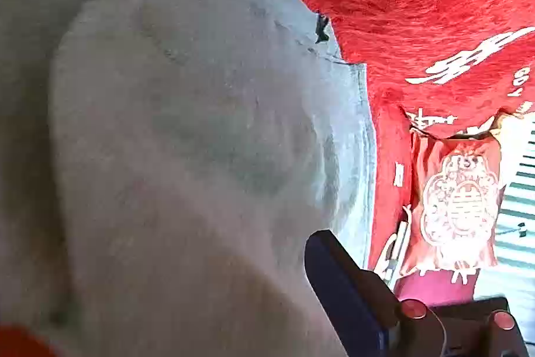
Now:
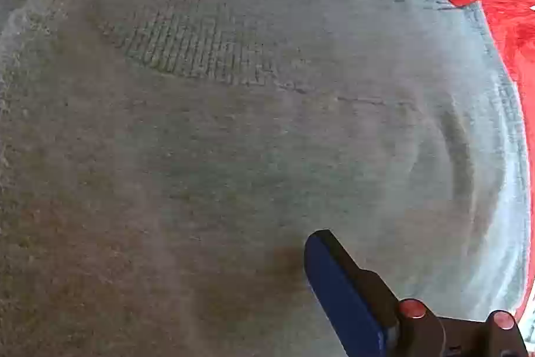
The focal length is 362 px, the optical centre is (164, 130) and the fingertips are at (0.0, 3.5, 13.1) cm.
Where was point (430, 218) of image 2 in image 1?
[305, 209]
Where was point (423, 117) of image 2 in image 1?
[315, 139]
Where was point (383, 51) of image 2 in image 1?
[298, 86]
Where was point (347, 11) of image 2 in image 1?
[282, 51]
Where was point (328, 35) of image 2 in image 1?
[270, 66]
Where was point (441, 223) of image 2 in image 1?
[310, 215]
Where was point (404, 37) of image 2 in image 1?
[311, 78]
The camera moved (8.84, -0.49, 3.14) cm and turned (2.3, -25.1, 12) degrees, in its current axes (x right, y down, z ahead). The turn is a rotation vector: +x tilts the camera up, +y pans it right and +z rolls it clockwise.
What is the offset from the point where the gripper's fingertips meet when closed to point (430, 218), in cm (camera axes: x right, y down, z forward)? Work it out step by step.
Match in image 1: (305, 209)
Lens distortion: too large to triangulate
Estimated depth: about 15.2 cm
Right of the camera: about 14.4 cm
Down from the camera: about 4.8 cm
From the fingertips = (right, down, depth) - fingertips = (14.4, 4.8, 15.2) - (0.0, 3.5, 13.1) = (14.4, 1.3, 2.1) cm
Is that point where the fingertips would close? no
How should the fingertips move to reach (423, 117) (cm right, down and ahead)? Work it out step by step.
Match in image 1: (315, 139)
Lens distortion: too large to triangulate
Estimated depth: about 16.8 cm
Right of the camera: about 14.9 cm
Down from the camera: about -0.7 cm
From the fingertips = (right, down, depth) - fingertips = (14.9, -0.7, 16.8) - (0.0, 3.5, 13.1) = (14.9, -4.2, 3.7) cm
Is that point where the fingertips would close? no
